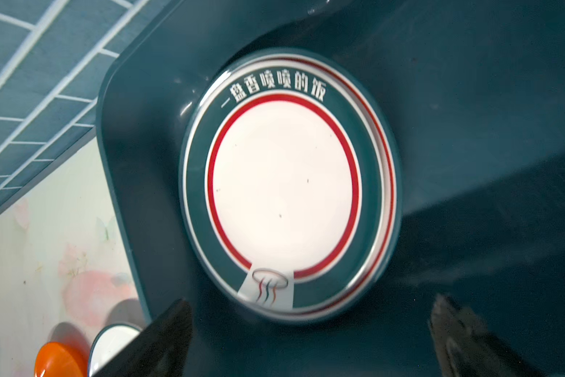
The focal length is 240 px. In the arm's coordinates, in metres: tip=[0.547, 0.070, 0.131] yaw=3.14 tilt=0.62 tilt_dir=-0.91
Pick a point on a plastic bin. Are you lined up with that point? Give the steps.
Plastic bin: at (500, 72)
Going straight down, the gripper lands at: (352, 248)
Offset right in the image ≈ 0.090 m
Offset up in the image ≈ 0.107 m
Image right, in the arm's axes = (cos(yaw), sin(yaw)) = (cos(3.14), sin(3.14)) = (-1.000, 0.002)
Image up, in the arm's axes = (-sin(yaw), cos(yaw)) = (-0.002, -1.000)
Move = offset right · image right + offset up · image up = 0.090 · (-1.000, 0.002) + 0.107 · (-0.002, -1.000) = (-0.090, -0.107) m
Goal = tip + move = (0.547, 0.070) + (-0.090, -0.107) = (0.457, -0.037) m
Length of the move = √((-0.090)² + (-0.107)²) = 0.140 m
Lined up (within 0.02 m)? 0.140 ≥ 0.02, so no
